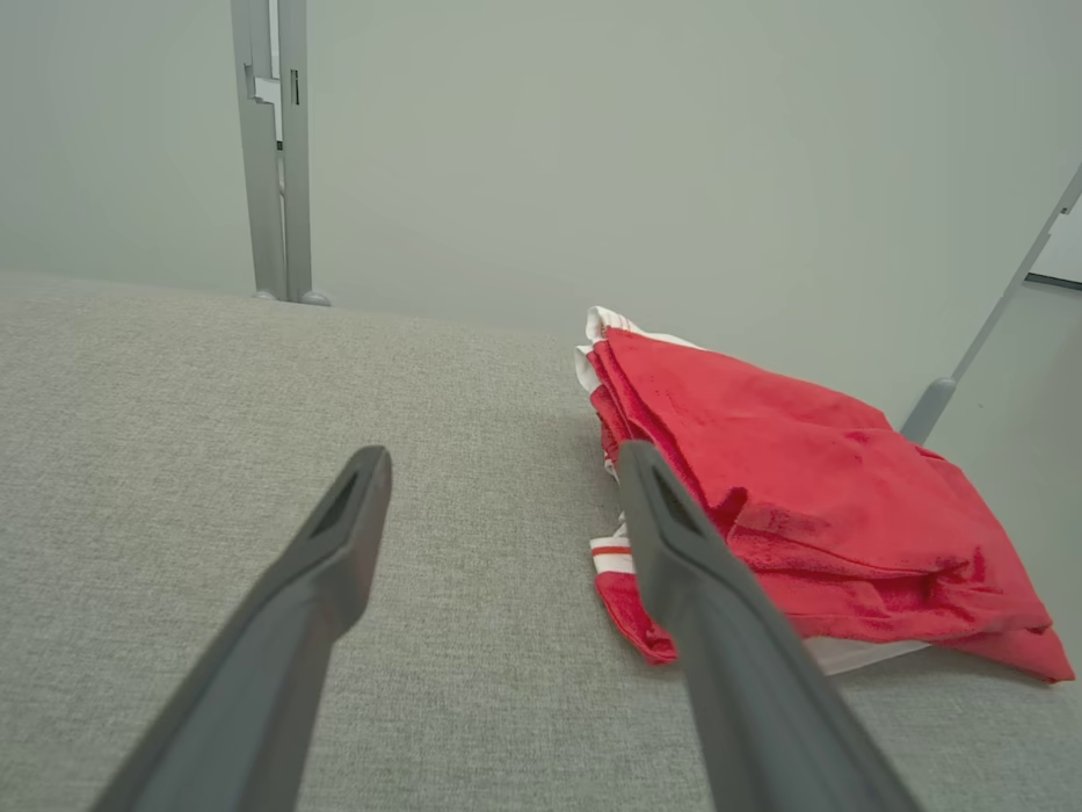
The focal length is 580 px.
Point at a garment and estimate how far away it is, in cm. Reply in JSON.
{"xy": [868, 537], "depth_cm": 21.7}
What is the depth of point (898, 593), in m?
0.214
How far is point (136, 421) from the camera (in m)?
0.283
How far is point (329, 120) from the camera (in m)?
0.661
